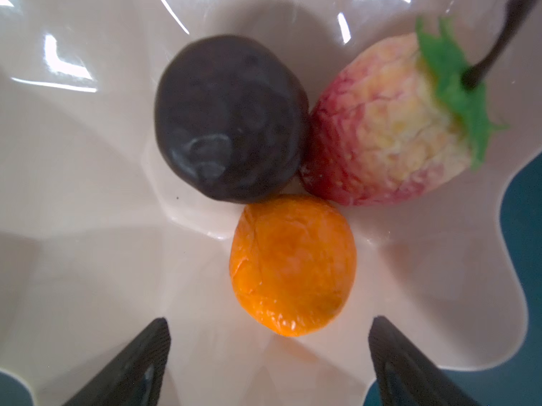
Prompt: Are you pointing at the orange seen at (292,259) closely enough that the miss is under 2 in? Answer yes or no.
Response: yes

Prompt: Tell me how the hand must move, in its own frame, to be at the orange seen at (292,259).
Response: 0.5 in right / 1.0 in up / 0.5 in forward

